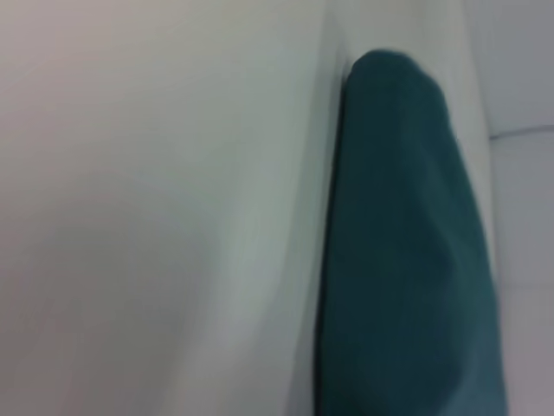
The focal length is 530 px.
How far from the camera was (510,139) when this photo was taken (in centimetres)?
115.5

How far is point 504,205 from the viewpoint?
106.9 centimetres

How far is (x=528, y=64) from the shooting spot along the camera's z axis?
1030mm

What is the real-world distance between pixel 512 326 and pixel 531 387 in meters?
0.111

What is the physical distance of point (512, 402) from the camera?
2.802 ft

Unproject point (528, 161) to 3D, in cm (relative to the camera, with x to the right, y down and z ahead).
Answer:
(53.1, -10.4, 110.0)

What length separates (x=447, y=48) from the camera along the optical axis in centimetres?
65.8

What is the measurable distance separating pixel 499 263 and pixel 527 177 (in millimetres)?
204

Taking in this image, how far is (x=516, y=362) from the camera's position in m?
0.887

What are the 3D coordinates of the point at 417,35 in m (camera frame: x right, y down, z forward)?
(0.138, -0.166, 0.501)

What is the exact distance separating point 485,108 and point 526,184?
0.572 ft

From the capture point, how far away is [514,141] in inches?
45.10

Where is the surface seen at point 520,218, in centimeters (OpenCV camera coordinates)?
(48.6, 1.4, 103.7)

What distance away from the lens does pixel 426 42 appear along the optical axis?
53.8 centimetres

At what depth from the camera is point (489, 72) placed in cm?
106.1
